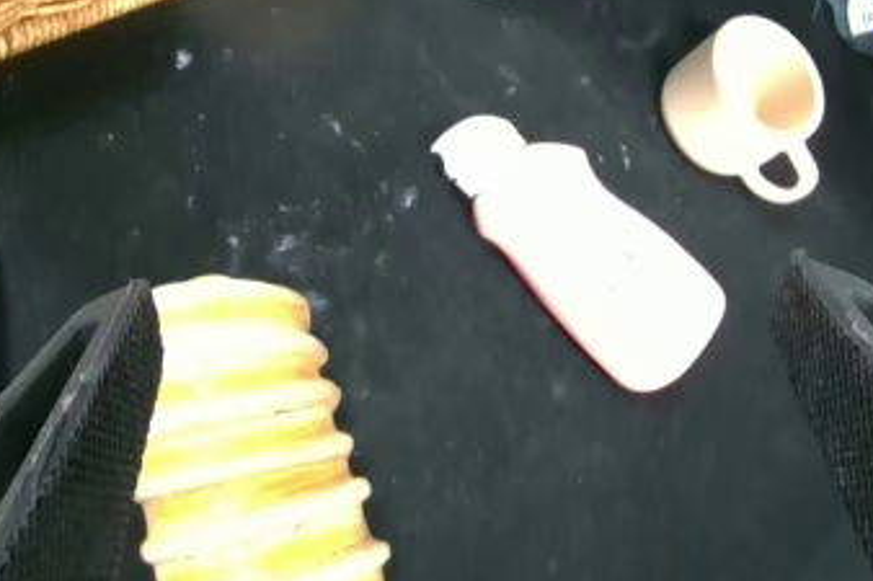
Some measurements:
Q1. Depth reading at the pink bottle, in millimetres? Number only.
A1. 289

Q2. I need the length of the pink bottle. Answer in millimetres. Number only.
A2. 116

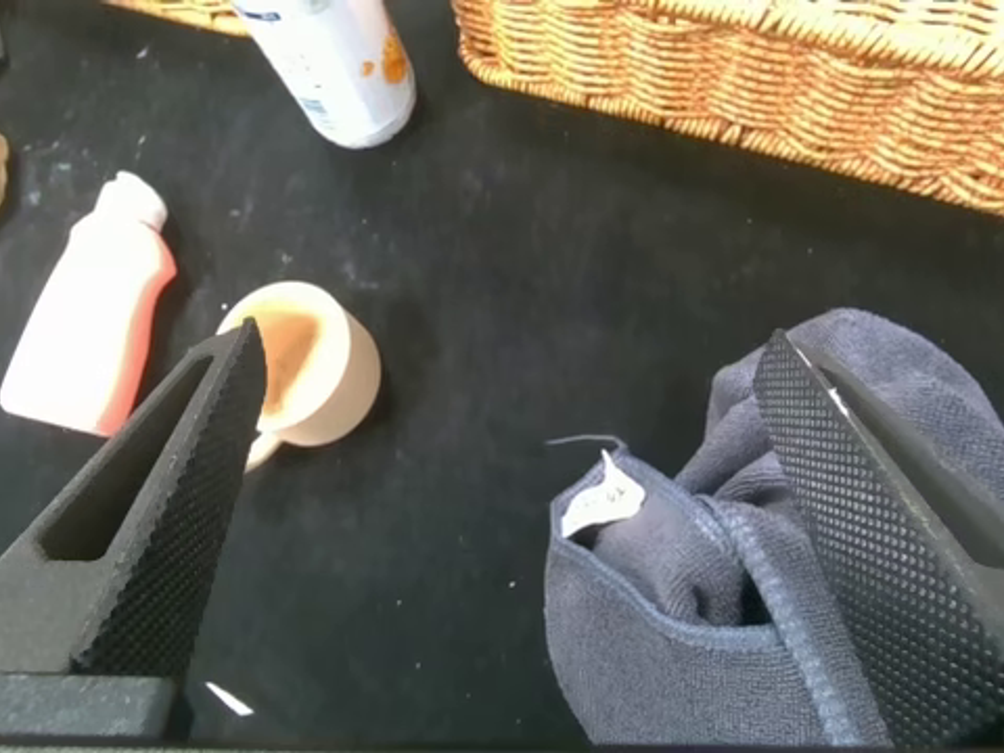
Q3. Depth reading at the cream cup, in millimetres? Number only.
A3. 237

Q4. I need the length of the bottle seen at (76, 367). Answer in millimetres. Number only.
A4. 112

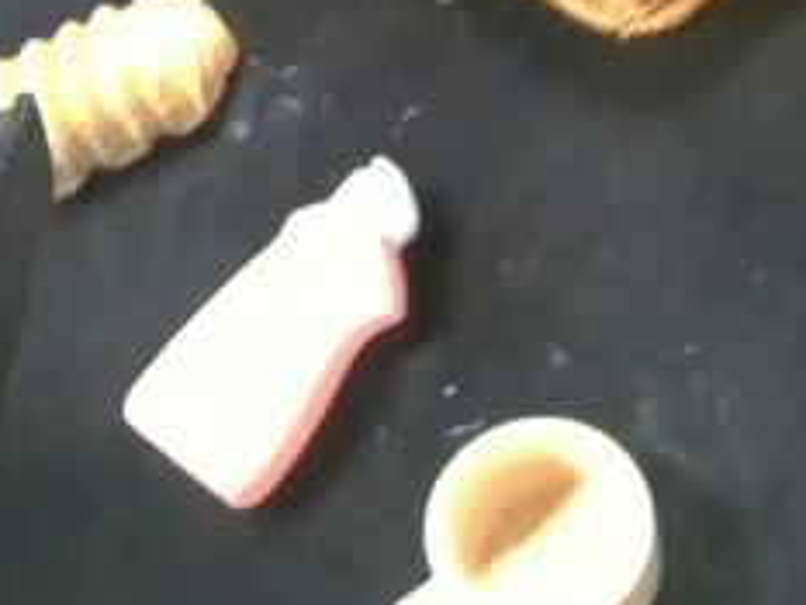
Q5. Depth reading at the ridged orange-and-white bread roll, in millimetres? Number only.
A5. 419

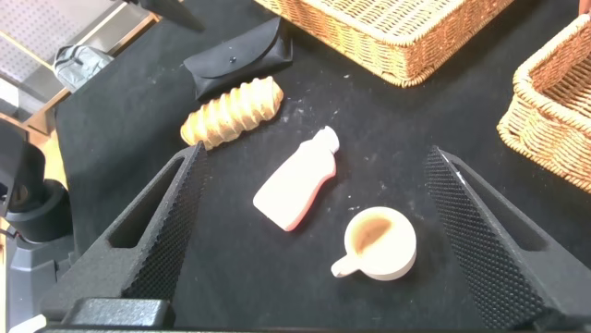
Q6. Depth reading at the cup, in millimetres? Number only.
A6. 271

